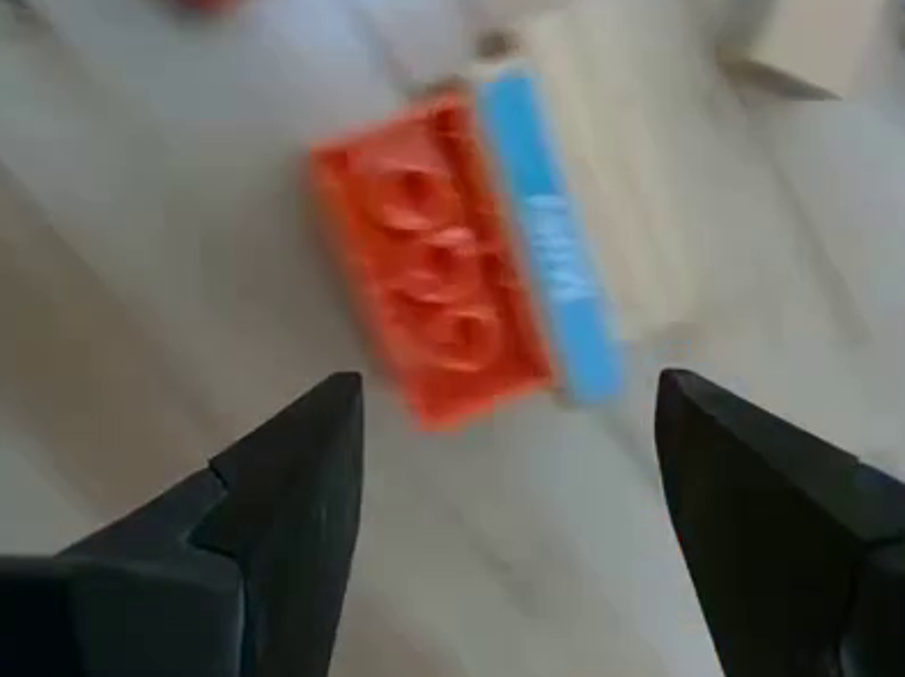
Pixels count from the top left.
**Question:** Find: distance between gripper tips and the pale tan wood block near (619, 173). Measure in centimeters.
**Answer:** 8.5 cm.

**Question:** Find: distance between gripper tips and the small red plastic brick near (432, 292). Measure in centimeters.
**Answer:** 4.8 cm.

